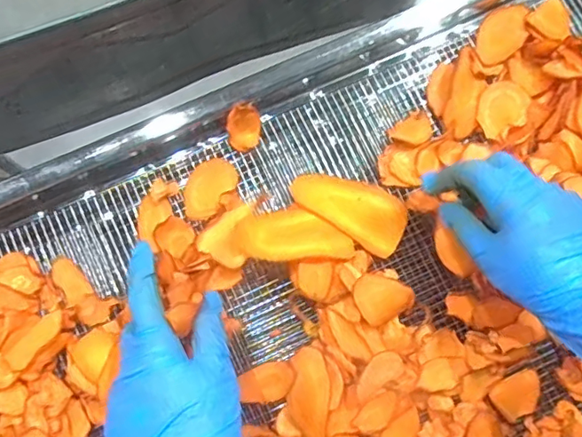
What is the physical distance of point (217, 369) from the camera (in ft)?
1.075

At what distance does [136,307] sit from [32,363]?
0.116 meters

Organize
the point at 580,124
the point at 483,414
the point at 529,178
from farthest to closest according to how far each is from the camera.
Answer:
1. the point at 580,124
2. the point at 483,414
3. the point at 529,178

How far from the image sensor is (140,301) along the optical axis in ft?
1.108

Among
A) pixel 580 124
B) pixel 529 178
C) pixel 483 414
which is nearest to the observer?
pixel 529 178

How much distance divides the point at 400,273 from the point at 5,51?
339 millimetres

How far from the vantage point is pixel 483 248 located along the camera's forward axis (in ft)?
1.160

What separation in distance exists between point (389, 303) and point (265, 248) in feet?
0.327

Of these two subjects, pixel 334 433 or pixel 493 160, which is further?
pixel 334 433

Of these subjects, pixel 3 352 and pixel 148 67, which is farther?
pixel 148 67

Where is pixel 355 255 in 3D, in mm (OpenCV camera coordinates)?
(50, 29, 418)

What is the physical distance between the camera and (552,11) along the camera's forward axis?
44.9 cm

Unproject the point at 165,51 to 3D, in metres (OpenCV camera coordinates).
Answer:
(-0.107, -0.141, 0.454)

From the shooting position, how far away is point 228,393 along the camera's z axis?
32.5 cm

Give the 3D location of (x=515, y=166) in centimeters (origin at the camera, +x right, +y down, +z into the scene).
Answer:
(14.6, -3.4, 35.6)

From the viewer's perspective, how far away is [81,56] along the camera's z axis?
0.410 metres

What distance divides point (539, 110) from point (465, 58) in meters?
0.073

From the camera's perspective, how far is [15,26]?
1012 millimetres

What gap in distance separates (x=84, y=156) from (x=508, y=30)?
1.197 feet

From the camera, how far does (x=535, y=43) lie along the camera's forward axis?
44.1cm

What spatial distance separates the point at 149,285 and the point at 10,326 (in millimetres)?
134

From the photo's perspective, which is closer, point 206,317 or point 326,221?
point 206,317

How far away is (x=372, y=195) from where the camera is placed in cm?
42.4
